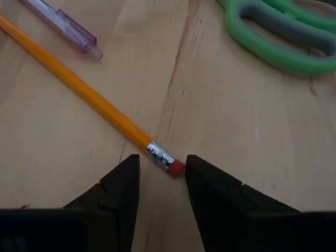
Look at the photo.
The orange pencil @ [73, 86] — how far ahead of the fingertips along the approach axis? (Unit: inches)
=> It's 1.0 in.
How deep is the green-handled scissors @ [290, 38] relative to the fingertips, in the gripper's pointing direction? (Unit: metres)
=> 0.052 m or so.
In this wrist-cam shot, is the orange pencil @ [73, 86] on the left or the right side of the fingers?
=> From what I can see, left.
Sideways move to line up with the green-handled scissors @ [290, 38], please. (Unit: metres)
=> Should be 0.079 m right.
